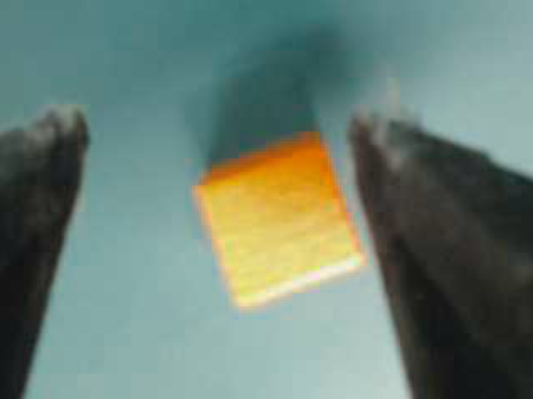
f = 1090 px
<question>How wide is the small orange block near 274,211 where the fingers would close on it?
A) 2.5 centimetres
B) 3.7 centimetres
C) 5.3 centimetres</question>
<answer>A) 2.5 centimetres</answer>
